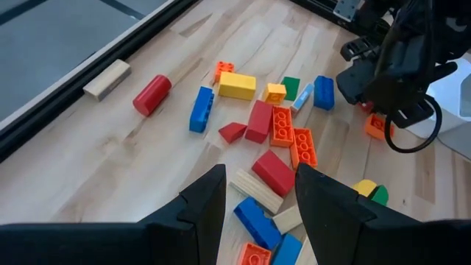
If this photo were flipped top-to-bottom, would the red block at pixel (270,168) be to the right or left of the wooden block at pixel (113,74)?
right
Would a left-to-right scan of this photo reach the wooden block at pixel (113,74) before the red block at pixel (270,168)?
yes
